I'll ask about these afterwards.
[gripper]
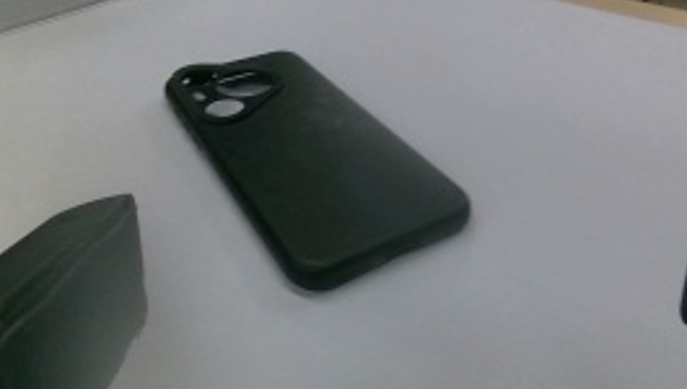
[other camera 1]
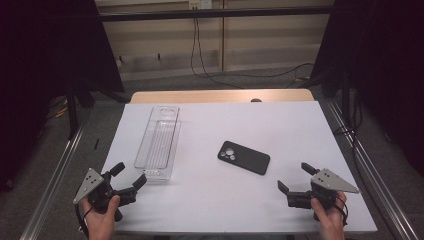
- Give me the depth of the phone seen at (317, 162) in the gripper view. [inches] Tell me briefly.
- Roughly 9.2 inches.
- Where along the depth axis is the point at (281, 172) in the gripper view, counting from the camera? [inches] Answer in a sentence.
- The camera is 9.0 inches from the point at (281, 172) in the gripper view.
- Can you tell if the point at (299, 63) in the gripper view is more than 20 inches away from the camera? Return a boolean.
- false
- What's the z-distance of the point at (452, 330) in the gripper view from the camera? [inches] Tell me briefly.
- Approximately 7.1 inches.
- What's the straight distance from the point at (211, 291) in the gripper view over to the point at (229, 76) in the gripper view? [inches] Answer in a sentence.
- My estimate is 5.5 inches.
